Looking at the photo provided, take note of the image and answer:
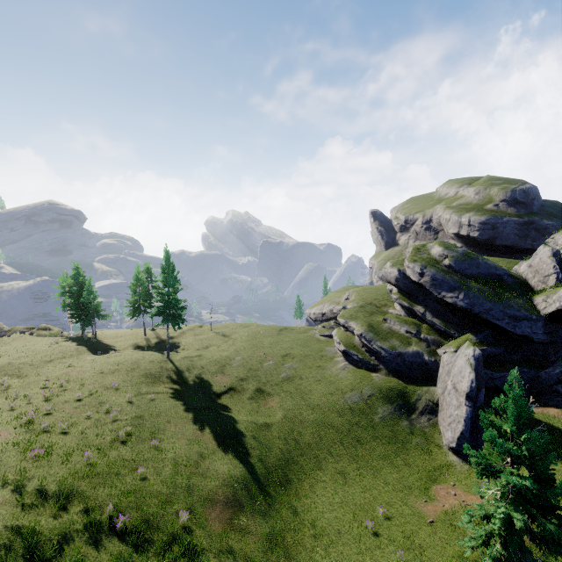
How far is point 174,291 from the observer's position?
3803 cm

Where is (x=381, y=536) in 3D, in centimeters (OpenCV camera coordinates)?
(628, 1600, 1756)

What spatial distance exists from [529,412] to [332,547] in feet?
46.5

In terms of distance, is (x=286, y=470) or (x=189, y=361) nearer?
(x=286, y=470)

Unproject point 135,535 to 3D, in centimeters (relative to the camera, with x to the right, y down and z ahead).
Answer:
(-743, 1299, 1436)

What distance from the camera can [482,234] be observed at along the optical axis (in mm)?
47812

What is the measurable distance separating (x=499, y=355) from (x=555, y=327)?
5.36 metres

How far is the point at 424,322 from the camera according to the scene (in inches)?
1394

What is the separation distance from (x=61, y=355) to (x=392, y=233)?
72131 millimetres

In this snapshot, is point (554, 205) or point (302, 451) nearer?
point (302, 451)

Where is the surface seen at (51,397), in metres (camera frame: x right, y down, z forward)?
(-21.48, 10.88, 26.28)

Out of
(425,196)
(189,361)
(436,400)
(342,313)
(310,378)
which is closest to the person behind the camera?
(436,400)

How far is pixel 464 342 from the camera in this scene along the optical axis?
29625mm

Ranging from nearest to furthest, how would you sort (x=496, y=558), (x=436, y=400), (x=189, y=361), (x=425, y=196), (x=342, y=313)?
(x=496, y=558) < (x=436, y=400) < (x=189, y=361) < (x=342, y=313) < (x=425, y=196)

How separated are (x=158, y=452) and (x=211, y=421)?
6440 mm

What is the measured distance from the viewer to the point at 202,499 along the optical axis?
1819cm

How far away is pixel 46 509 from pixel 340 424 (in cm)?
2248

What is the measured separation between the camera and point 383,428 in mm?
27031

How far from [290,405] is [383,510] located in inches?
519

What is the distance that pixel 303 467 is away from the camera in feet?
78.1

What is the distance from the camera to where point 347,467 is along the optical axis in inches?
933

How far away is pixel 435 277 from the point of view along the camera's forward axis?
31.9 m

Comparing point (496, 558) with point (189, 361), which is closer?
point (496, 558)
